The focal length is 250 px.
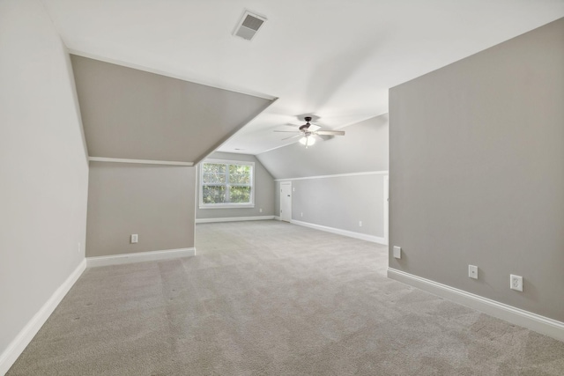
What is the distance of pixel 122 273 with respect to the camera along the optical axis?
11.1 ft

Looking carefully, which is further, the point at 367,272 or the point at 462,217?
the point at 367,272

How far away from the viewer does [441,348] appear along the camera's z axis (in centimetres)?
182

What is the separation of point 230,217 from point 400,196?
269 inches

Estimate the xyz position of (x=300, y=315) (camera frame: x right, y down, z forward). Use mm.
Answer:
(173, 1165, 2285)

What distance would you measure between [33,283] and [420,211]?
3.71 metres

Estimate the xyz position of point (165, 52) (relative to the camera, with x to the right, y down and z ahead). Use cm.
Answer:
(-113, -132, 243)

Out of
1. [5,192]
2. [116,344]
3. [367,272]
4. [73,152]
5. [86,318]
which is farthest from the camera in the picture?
[367,272]

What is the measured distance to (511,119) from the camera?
2.24m

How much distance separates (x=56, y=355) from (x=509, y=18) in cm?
412

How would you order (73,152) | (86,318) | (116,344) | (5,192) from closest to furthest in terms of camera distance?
(5,192) < (116,344) < (86,318) < (73,152)

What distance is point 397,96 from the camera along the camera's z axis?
3215 mm

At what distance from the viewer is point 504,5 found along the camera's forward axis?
1.82 meters

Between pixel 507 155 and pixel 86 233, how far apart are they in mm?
5124

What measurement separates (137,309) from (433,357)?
2.50 metres

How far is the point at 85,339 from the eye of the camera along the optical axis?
1.88m

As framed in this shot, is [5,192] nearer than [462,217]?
Yes

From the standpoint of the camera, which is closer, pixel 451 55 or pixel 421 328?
pixel 421 328

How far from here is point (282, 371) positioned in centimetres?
157

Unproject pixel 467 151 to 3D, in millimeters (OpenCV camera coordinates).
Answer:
(1882, -375, 2543)

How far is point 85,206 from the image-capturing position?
3504mm

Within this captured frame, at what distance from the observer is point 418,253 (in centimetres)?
299

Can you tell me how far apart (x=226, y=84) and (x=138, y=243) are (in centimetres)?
282
